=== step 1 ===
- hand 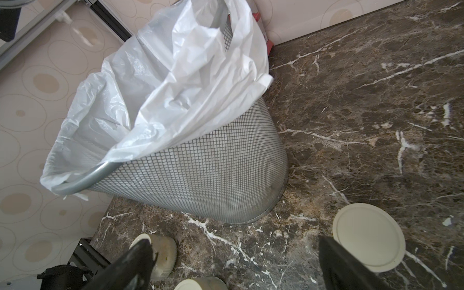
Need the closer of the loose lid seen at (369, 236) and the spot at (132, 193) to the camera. spot at (132, 193)
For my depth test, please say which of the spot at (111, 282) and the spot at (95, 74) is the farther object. spot at (95, 74)
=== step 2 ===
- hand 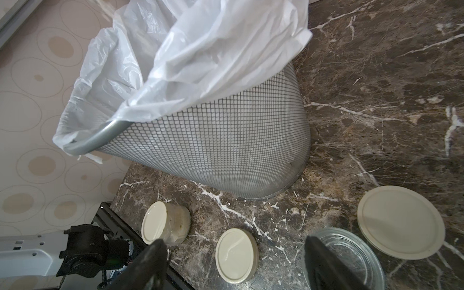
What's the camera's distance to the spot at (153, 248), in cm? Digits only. 8.3
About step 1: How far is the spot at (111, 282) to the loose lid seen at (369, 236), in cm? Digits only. 28.9
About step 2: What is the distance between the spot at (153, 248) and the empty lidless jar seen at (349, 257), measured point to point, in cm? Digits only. 26.1
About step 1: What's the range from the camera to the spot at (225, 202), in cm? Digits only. 25.5
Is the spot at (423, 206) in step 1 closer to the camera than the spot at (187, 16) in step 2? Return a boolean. false
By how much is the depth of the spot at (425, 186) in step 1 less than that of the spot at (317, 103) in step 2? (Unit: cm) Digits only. 11.6
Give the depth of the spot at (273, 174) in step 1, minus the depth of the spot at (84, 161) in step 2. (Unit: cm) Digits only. -35.6
